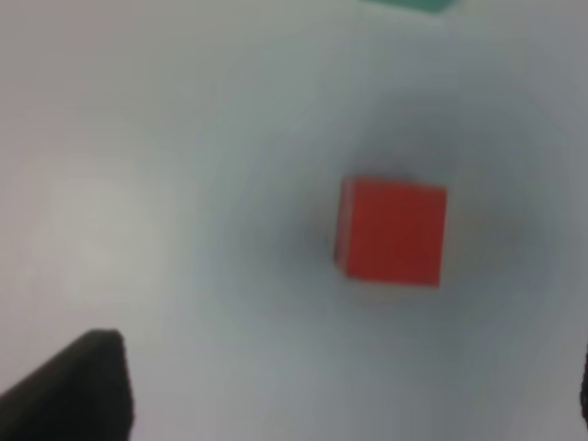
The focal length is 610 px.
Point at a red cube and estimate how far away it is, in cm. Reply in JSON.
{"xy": [392, 221], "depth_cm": 24.9}
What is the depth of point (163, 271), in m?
0.262
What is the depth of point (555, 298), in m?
0.287
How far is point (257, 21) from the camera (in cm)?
26.6
